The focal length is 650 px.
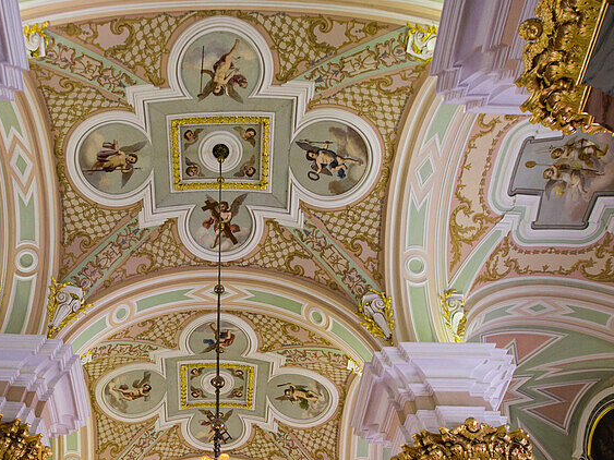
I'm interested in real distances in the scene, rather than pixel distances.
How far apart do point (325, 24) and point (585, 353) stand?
614cm

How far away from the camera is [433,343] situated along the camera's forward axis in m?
7.08

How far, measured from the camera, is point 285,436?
1154 cm

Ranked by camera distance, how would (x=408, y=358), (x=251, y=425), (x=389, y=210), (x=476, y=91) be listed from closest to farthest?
1. (x=476, y=91)
2. (x=408, y=358)
3. (x=389, y=210)
4. (x=251, y=425)

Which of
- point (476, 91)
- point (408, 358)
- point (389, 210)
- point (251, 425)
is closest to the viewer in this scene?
point (476, 91)

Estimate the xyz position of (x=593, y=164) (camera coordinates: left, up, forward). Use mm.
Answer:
(-3243, 721, 8120)

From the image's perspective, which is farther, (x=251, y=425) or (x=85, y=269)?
(x=251, y=425)

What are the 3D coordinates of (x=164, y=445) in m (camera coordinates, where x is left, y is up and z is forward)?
(2.64, -3.99, 11.53)

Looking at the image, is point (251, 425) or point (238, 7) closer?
point (238, 7)

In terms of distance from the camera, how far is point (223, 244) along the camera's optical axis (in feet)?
29.5

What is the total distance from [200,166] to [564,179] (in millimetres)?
4392

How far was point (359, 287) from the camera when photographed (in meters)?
8.45

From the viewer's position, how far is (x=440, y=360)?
6.95 meters

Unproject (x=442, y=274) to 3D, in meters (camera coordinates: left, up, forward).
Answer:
(-1.61, -0.56, 8.19)

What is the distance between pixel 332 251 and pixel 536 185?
2.53 metres

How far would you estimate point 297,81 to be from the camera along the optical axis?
7817 mm

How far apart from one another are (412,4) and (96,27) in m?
3.32

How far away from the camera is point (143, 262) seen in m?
8.72

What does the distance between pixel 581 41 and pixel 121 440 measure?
968cm

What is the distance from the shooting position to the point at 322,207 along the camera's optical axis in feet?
28.4

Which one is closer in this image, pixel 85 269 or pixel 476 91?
pixel 476 91

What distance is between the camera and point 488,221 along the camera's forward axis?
839 cm

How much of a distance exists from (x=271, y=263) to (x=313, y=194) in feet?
3.92
